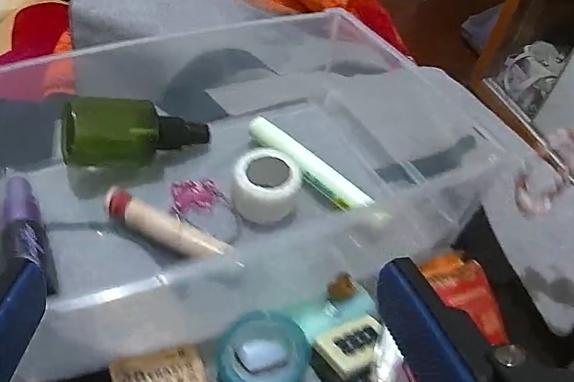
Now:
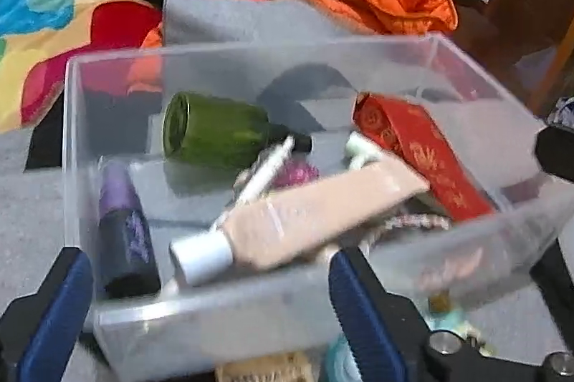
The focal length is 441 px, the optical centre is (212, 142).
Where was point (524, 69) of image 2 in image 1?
[471, 28]
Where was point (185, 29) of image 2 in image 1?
[93, 29]
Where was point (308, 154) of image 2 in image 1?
[207, 143]
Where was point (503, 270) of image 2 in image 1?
[422, 246]
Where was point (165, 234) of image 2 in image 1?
[66, 237]
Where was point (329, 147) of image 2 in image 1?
[232, 133]
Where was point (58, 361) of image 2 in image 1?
on the gripper
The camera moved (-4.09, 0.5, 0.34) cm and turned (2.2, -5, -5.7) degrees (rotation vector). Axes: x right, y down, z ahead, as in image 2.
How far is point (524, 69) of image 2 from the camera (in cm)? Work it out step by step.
Match in image 1: (471, 28)
Lens distortion: too large to triangulate
Depth by eye ~ 155.2 cm
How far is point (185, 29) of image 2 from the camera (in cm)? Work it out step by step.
Match in image 1: (93, 29)
Lens distortion: too large to triangulate
Depth by eye ~ 39.4 cm
